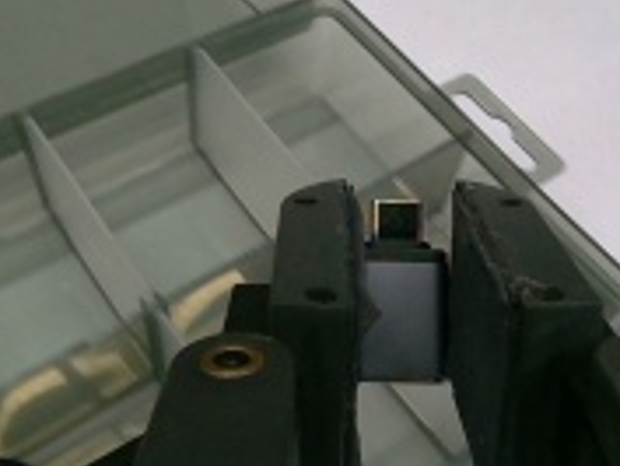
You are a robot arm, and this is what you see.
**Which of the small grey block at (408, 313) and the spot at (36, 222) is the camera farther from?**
The spot at (36, 222).

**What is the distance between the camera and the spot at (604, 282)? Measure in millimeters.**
181 mm.

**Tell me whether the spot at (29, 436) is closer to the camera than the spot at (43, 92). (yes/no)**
Yes.

